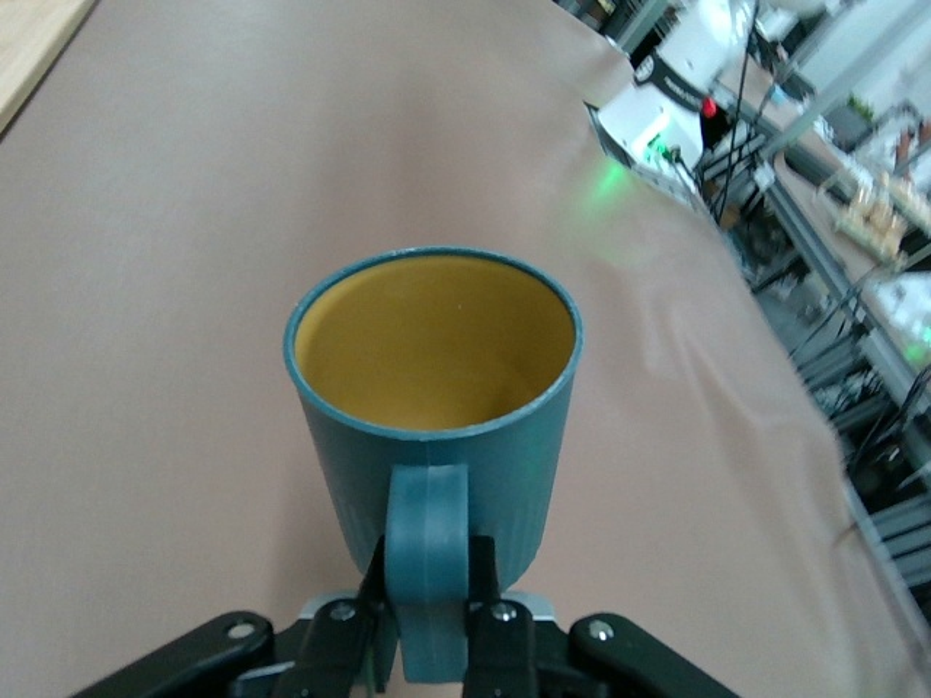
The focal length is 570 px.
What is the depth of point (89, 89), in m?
0.339
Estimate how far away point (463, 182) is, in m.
0.524
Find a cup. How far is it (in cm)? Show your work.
Pixel: (431, 356)
Endpoints: (402, 250), (513, 581)
Apparent size = √((513 - 402)² + (581 - 250)²) = 349 px
Real size ≈ 10.0 cm
Distance = focal length × real size / apparent size = 570 × 10.0 / 349 = 16.3 cm
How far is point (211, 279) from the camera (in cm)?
30.3
